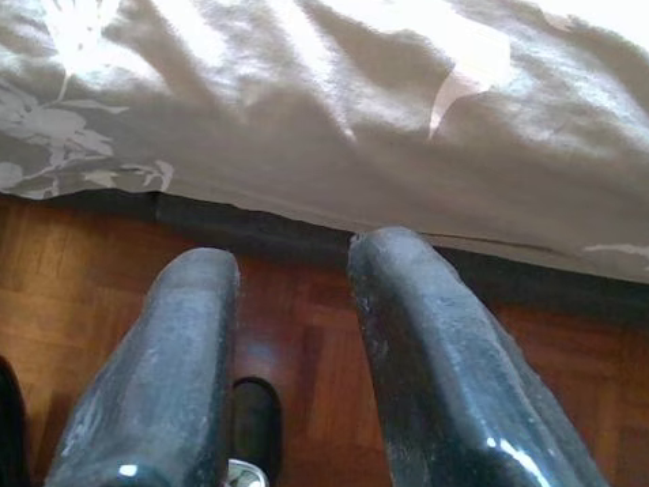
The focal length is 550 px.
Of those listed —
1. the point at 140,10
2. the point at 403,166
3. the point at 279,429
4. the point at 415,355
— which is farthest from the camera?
the point at 279,429

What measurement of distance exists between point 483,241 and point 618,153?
125mm

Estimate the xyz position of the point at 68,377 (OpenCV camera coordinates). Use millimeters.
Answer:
(-322, 169, 664)

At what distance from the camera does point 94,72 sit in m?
0.264

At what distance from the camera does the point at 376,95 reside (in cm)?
26.1

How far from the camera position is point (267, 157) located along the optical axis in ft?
1.011

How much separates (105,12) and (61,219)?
0.493 meters

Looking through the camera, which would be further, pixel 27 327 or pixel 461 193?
pixel 27 327

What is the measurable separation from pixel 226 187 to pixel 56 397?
0.459 metres

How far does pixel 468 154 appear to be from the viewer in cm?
28.3

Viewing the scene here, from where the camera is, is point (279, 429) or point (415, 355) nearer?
point (415, 355)

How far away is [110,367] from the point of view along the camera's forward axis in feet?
0.205

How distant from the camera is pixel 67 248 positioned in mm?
675

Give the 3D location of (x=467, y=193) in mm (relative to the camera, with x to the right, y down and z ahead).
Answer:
(81, -28, 313)

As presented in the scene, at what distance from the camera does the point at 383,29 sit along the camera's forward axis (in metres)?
0.246

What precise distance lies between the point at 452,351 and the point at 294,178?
27.5cm

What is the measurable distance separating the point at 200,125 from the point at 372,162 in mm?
95

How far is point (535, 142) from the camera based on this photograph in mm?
272

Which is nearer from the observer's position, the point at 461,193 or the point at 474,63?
the point at 474,63

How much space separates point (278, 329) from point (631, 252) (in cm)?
42.3

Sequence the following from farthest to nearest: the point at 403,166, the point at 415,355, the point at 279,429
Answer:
1. the point at 279,429
2. the point at 403,166
3. the point at 415,355

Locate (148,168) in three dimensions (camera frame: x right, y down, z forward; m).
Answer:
(-0.119, -0.051, 0.358)

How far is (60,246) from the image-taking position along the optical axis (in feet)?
2.214
